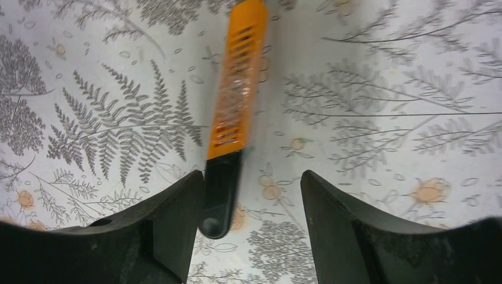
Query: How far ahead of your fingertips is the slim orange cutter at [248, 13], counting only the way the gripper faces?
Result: roughly 7.4 centimetres
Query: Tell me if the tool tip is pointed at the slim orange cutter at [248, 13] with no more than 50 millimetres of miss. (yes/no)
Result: no
